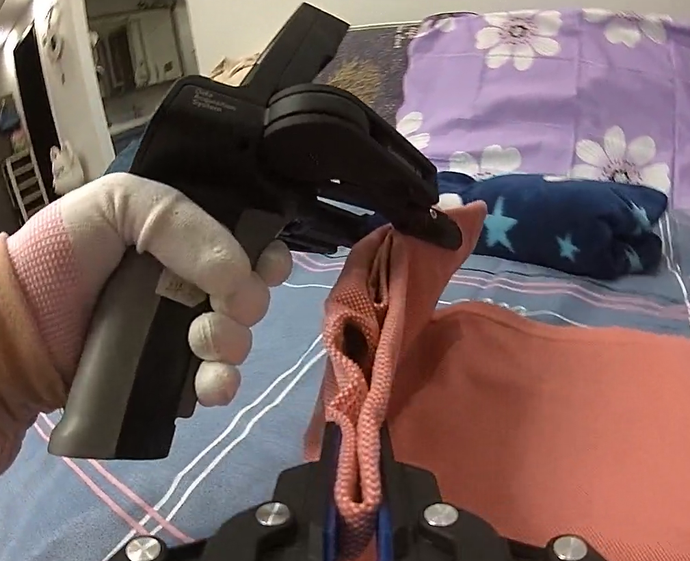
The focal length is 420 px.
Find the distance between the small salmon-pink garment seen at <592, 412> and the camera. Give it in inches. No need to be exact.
9 inches
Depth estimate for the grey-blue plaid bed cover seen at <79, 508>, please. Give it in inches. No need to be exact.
8 inches
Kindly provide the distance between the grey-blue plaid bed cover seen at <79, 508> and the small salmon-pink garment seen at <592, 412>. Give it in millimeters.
341 millimeters
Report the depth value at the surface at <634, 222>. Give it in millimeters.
370 millimeters
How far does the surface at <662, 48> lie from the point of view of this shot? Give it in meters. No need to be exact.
0.69 meters
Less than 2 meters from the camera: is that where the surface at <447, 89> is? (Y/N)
Y
